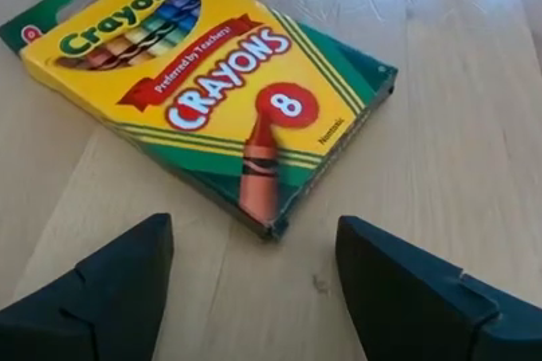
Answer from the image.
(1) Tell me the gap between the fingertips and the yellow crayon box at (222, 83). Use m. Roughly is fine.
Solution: about 0.05 m
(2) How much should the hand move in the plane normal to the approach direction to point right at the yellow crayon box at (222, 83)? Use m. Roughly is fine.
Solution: 0.01 m to the left and 0.03 m up
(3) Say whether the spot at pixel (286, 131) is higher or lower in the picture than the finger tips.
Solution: higher
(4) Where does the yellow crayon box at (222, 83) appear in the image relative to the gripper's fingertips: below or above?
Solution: above
